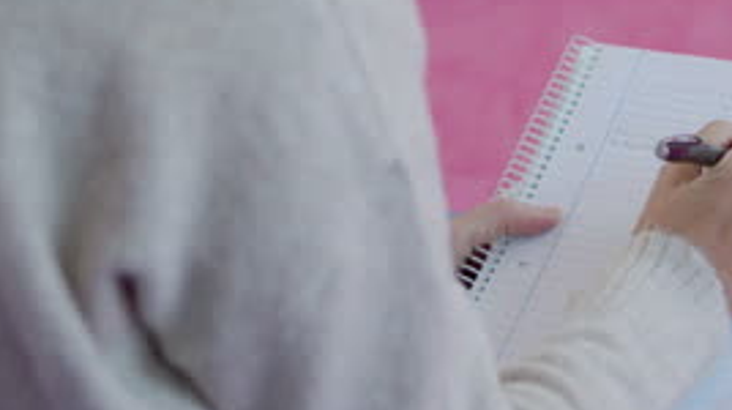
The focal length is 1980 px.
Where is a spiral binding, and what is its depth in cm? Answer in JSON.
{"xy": [533, 154], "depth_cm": 119.2}
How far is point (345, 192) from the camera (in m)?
0.840
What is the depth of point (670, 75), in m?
1.195
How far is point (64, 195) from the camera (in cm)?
82.2
